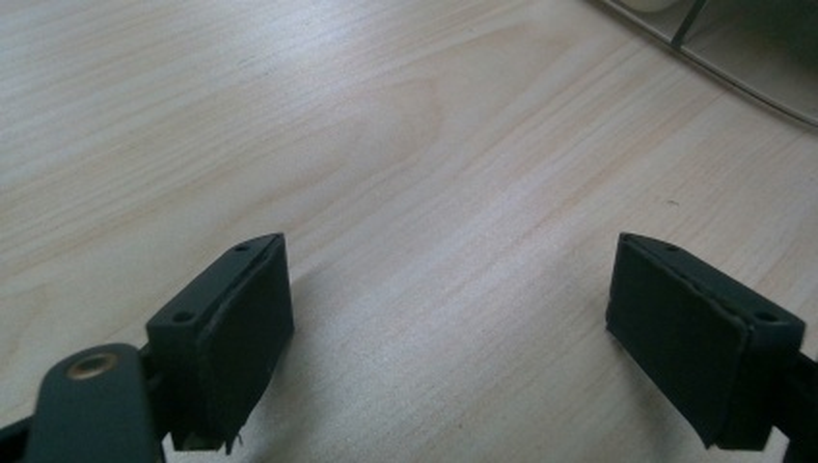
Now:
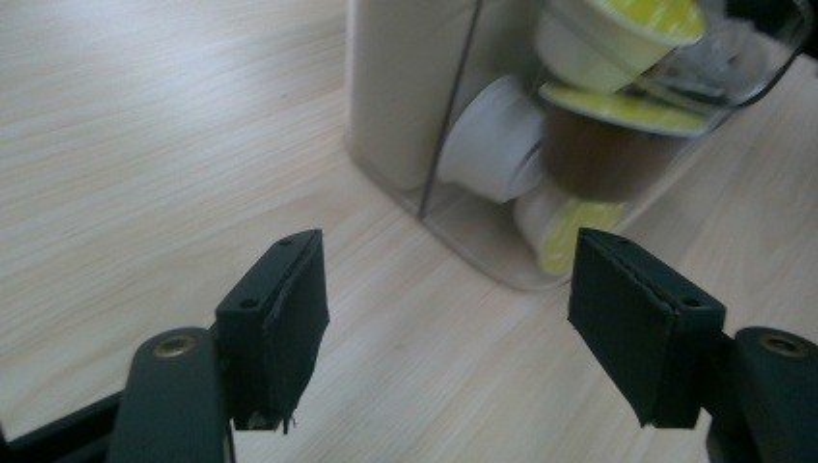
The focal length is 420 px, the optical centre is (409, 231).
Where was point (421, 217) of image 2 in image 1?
[677, 44]
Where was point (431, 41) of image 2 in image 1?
out of view
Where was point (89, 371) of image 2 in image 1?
[289, 206]
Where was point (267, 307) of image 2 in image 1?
on the gripper
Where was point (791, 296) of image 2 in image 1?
out of view
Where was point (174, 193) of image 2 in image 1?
[355, 23]
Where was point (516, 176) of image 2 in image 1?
out of view
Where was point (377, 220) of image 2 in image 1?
[611, 52]
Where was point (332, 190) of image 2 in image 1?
[546, 17]
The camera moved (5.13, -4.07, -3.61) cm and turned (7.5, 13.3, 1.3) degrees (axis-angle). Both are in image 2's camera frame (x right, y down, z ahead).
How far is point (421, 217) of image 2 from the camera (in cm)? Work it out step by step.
Match in image 1: (677, 44)
Lens distortion: small
With the camera's turn undone = (677, 44) rotated by (-7.5, -13.3, -1.3) degrees = (544, 118)
Shift in x = 544 - 421 = 123 px
Pixels from centre = 544 - 409 = 135 px
Depth = (focal length * move right - pixels from centre * move ahead) / shift = (420 * 5.13 - 135 * (-3.61)) / 123 = (2154.6 - (-487.35)) / 123 = 2641.95 / 123 = 21.5 cm
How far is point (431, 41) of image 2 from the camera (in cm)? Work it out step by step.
Match in image 1: out of view, so can't triangulate
Depth by eye: about 15.8 cm
